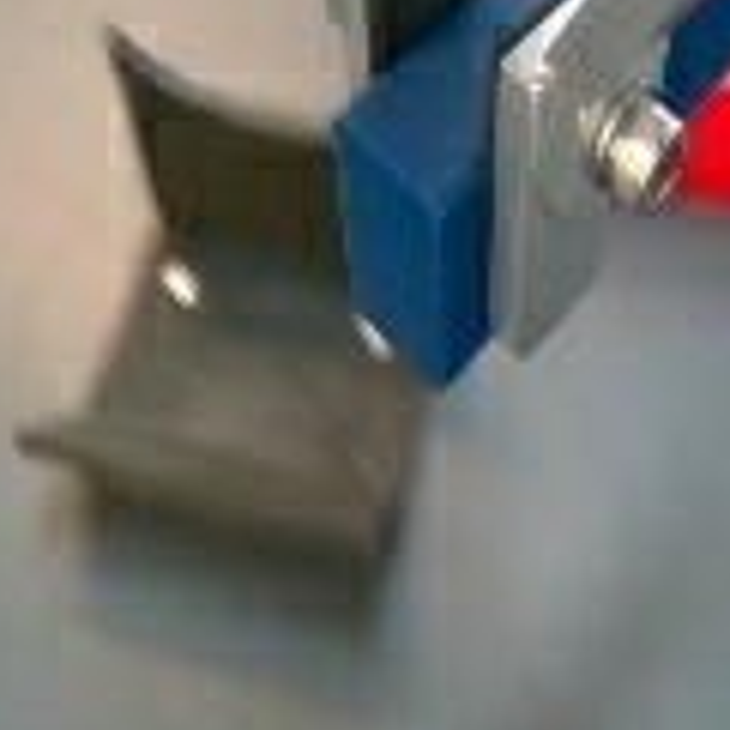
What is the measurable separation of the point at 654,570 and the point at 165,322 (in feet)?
0.622

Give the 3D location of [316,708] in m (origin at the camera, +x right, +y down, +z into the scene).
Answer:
(-0.015, 0.082, 0.297)

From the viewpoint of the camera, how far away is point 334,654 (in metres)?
0.305

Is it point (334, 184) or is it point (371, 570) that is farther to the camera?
point (334, 184)

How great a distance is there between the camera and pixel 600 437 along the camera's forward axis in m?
0.331

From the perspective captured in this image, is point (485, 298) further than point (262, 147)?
No

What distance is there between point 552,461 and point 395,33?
0.696 ft

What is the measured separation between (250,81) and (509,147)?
0.323m

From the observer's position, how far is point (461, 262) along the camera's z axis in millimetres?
129

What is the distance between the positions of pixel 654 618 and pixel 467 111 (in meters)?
0.208

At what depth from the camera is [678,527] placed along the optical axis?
31.3 cm

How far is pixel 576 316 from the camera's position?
0.355m

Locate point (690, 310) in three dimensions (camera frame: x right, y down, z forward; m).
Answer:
(0.124, -0.016, 0.352)

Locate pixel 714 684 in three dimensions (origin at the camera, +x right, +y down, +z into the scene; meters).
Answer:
(0.111, 0.076, 0.289)

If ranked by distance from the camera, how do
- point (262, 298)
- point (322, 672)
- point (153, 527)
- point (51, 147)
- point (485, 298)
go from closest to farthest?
point (485, 298) → point (322, 672) → point (153, 527) → point (262, 298) → point (51, 147)

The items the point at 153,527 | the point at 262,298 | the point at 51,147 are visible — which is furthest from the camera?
the point at 51,147

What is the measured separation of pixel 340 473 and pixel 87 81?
200 millimetres

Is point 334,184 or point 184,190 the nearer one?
point 334,184

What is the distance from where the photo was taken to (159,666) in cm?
30.8

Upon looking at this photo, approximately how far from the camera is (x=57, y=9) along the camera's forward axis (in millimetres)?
456

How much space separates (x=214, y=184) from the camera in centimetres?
35.7

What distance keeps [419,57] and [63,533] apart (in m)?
0.239

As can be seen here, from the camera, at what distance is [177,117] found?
341mm
